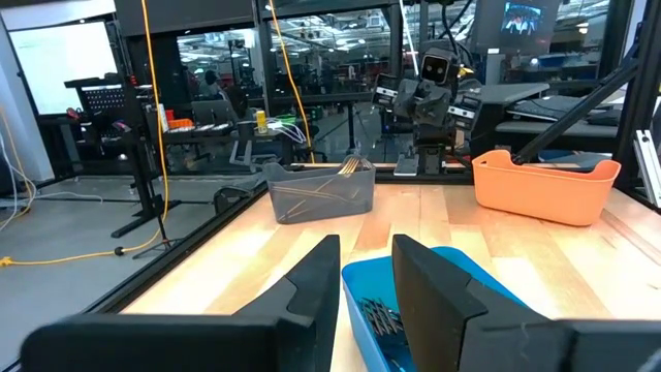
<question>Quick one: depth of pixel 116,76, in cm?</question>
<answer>Estimated at 201.9 cm.</answer>
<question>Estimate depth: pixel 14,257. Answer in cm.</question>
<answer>It's about 242.5 cm away.</answer>
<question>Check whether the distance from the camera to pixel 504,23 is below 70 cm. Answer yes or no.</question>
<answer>no</answer>
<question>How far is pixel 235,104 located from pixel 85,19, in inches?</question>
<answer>Around 76.6 in, point to point.</answer>
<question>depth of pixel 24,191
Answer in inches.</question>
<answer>144.7 in or so.</answer>
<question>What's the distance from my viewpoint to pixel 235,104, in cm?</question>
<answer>Approximately 315.7 cm.</answer>
